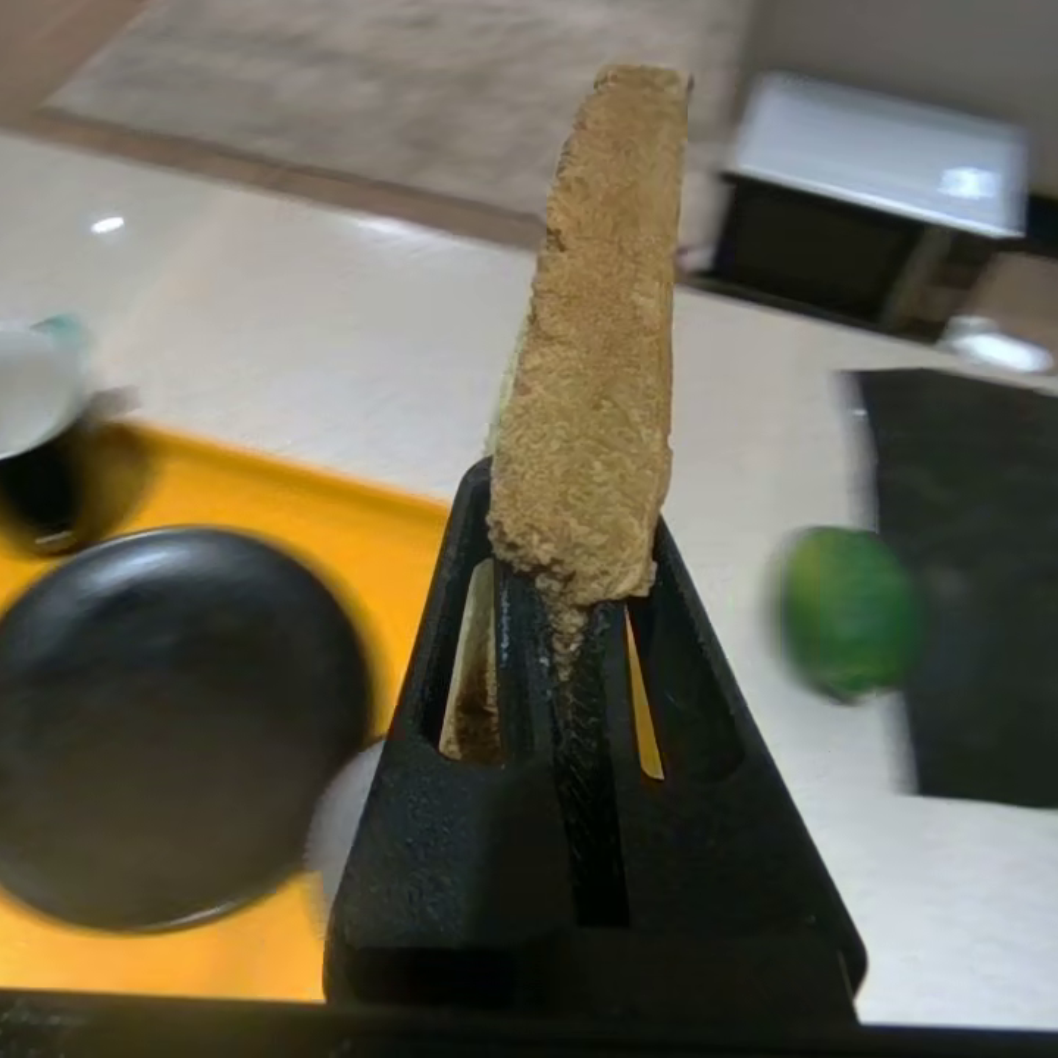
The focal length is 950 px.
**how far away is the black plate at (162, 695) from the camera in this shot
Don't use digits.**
forty-six centimetres

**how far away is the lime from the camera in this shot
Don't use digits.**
forty-five centimetres

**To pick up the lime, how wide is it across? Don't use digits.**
six centimetres

